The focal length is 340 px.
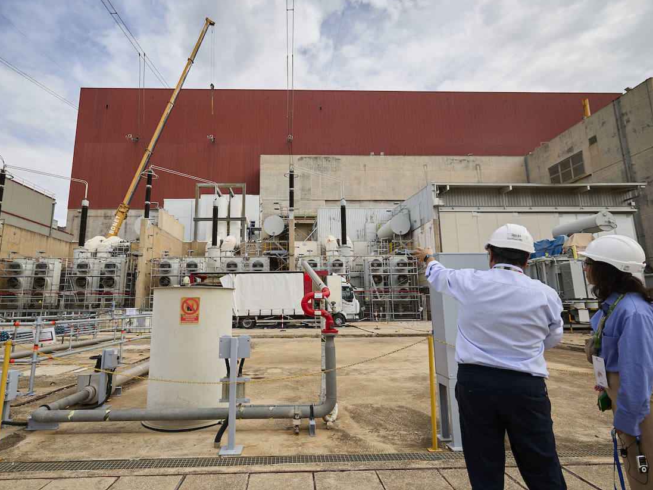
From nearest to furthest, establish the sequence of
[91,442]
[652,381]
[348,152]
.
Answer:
1. [652,381]
2. [91,442]
3. [348,152]

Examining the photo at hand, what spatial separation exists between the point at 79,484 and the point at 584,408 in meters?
6.27

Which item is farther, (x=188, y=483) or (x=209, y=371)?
(x=209, y=371)

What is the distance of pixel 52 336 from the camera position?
8422 mm

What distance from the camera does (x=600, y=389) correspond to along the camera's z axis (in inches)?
85.8

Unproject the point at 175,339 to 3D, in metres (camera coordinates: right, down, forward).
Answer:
(-1.89, 1.18, 4.10)

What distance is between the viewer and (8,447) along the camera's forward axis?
133 inches

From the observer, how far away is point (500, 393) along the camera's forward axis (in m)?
1.84

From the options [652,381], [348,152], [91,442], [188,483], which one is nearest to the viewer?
[652,381]

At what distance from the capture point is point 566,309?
1700cm

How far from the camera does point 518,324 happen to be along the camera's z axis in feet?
6.34

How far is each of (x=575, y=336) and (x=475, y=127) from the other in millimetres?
31772

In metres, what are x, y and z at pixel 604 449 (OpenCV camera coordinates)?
(2.86, 2.12, 3.72)

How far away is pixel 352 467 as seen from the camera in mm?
3140

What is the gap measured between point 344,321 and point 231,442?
14.8 m

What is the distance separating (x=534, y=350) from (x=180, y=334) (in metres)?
3.71

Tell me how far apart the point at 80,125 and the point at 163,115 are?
37.6 ft

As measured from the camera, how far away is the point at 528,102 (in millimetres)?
41781

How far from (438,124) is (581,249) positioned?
2661 centimetres

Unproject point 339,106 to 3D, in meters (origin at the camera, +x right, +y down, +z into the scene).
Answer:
(1.30, -16.03, 39.84)

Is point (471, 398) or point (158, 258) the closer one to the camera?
point (471, 398)

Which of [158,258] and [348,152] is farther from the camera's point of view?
[348,152]

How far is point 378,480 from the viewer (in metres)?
2.94
